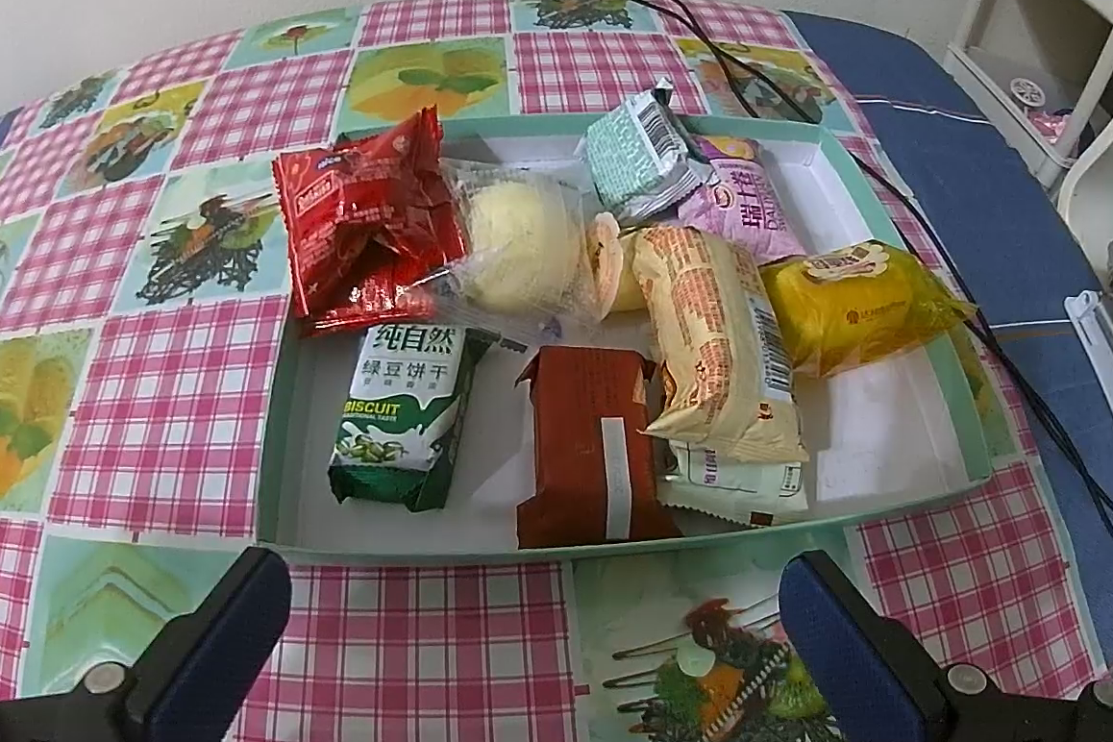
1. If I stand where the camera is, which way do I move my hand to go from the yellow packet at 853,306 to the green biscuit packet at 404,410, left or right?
left
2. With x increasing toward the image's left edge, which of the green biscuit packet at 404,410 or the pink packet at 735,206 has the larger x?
the green biscuit packet
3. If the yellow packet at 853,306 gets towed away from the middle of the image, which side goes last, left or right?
left
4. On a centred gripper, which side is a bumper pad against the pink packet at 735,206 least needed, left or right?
left
